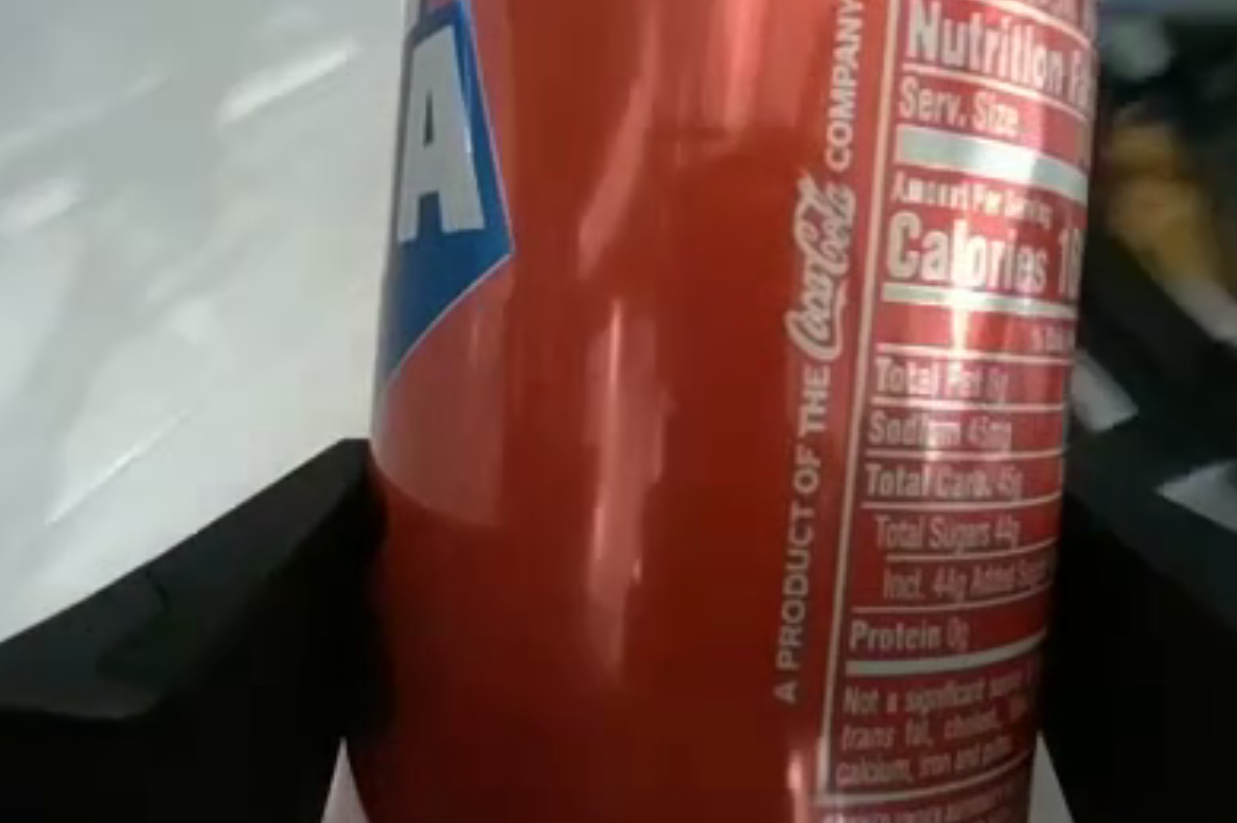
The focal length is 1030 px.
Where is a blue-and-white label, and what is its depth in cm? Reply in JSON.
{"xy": [449, 227], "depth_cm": 8.4}
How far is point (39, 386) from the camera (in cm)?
21.1
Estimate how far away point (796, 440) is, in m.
0.073
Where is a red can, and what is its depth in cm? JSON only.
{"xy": [755, 58], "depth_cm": 7.4}
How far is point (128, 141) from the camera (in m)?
0.254
